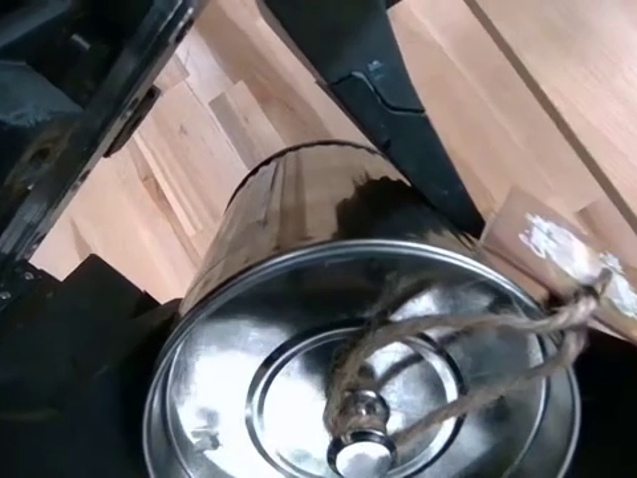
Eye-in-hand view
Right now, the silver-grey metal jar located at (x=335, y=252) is 1.8 inches from the gripper tips.
